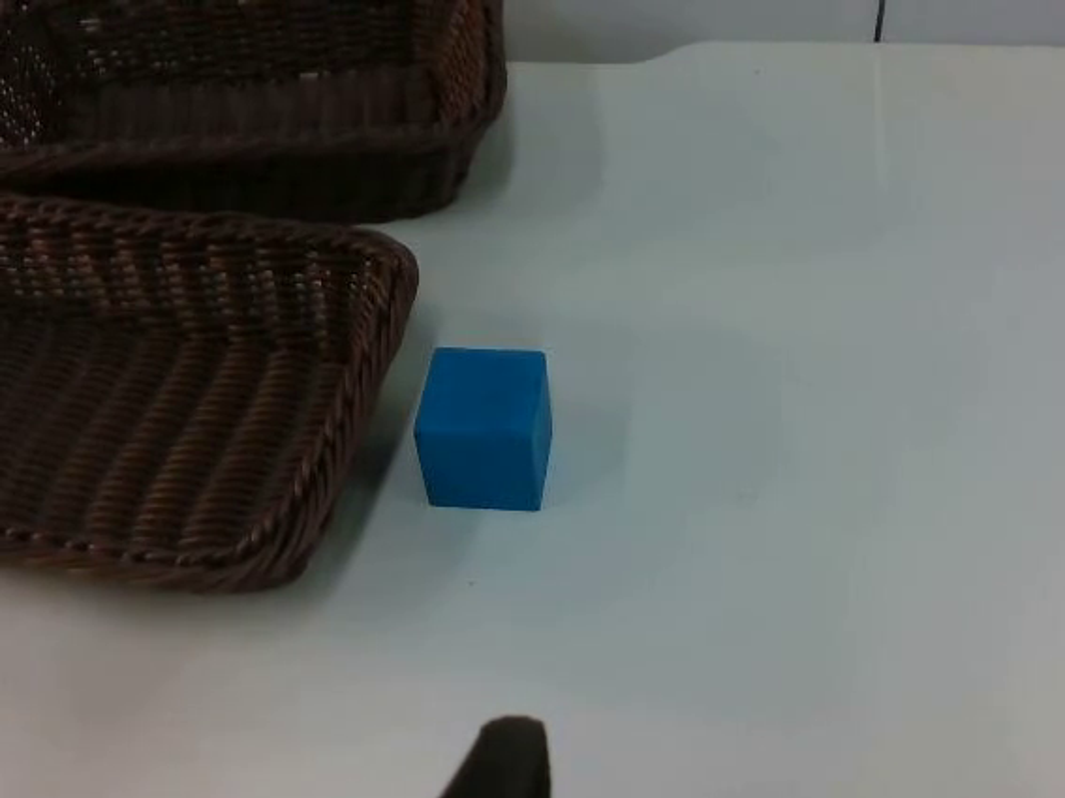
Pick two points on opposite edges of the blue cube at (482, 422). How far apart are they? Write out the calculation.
Real size: about 6.8 cm
Edge pixels: (480, 508), (485, 350)
Apparent size = sqrt((485 - 480)^2 + (508 - 350)^2) = 158 px
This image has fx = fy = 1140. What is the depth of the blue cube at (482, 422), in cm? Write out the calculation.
Distance from the camera = focal length * real size / apparent size = 1140 * 6.8 / 158 = 49.1 cm
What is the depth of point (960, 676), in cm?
43.4
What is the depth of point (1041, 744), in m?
0.416
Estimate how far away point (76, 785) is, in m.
0.423
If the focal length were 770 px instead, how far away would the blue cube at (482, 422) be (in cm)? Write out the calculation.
Distance from the camera = focal length * real size / apparent size = 770 * 6.8 / 158 = 33.1 cm
